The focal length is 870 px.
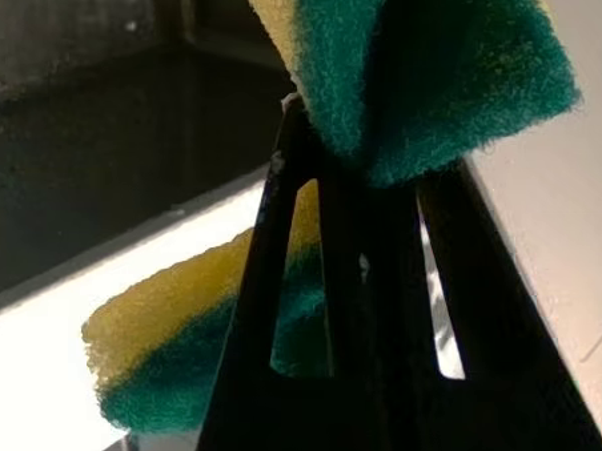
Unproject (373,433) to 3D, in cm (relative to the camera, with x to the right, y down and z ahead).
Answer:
(0.7, 2.0, 8.6)

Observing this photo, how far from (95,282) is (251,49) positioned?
0.296 meters

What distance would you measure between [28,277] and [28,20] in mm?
248

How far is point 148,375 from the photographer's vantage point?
0.434 feet

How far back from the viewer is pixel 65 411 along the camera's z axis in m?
0.409

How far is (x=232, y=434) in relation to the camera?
85 mm

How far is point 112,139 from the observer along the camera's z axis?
51.9 cm

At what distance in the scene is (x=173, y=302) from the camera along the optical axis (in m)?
0.135

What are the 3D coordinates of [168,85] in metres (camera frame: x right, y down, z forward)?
(-0.093, -0.098, 0.600)

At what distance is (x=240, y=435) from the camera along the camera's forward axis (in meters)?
0.085

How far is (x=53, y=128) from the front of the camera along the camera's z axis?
53.4cm

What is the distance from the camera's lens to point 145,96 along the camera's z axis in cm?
58.0

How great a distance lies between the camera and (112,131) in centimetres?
53.1

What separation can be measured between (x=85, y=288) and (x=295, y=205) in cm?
29.8

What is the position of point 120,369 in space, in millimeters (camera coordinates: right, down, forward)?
(-28, 22, 135)
